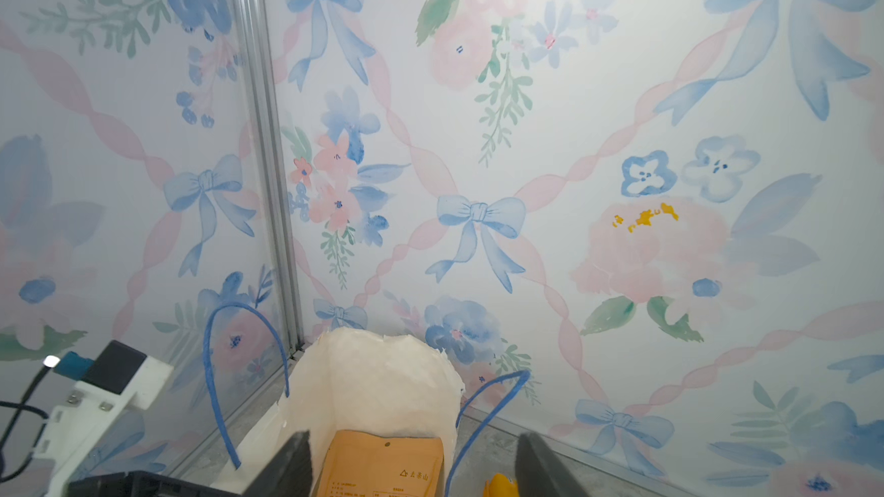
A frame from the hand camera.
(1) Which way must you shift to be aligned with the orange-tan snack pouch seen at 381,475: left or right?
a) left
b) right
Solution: a)
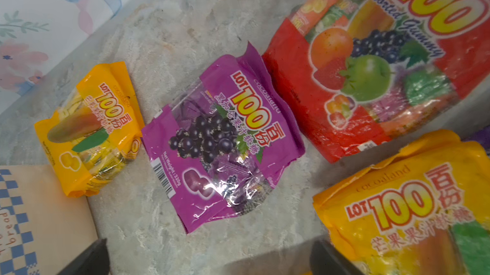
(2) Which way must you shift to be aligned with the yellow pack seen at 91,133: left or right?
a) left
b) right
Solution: a)
